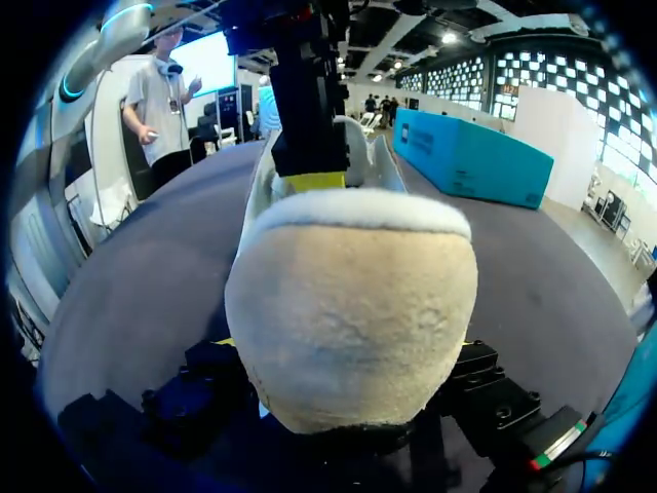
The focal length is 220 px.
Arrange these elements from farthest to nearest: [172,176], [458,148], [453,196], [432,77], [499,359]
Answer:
1. [432,77]
2. [172,176]
3. [453,196]
4. [458,148]
5. [499,359]

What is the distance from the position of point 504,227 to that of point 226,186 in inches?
19.18

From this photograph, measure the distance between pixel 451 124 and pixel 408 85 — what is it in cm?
725.9

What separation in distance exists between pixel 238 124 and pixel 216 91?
9.199 ft

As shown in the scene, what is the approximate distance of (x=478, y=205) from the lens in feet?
1.051

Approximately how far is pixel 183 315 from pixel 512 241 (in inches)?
15.46

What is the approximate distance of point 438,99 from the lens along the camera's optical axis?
4651 millimetres

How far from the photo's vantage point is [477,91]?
4154mm

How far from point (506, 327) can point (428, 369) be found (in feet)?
0.479

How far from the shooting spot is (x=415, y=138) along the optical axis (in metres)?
0.437

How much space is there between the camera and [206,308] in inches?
5.73

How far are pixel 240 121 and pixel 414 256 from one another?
16.024ft

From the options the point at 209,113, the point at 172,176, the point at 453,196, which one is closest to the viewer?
the point at 453,196

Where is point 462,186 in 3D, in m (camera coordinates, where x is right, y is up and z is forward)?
(0.212, 0.118, 0.330)

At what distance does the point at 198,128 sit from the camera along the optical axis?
2.553 meters

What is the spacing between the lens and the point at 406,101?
4904 mm

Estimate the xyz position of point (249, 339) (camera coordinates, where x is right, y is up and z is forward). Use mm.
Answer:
(-25, -24, 52)

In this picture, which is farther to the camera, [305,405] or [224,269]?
[224,269]

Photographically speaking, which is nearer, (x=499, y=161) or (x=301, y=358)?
(x=301, y=358)

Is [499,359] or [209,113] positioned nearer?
[499,359]

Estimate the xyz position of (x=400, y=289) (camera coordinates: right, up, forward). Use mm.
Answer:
(13, -8, 48)

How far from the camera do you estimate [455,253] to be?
0.052 m

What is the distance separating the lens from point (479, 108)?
4.424 metres
